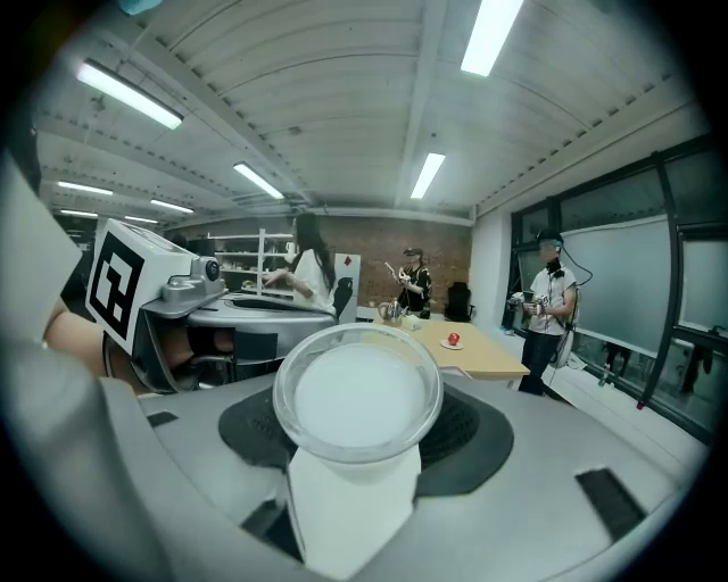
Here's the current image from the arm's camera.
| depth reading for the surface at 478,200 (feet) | 10 |
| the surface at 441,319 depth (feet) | 12 |
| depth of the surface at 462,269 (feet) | 12 |
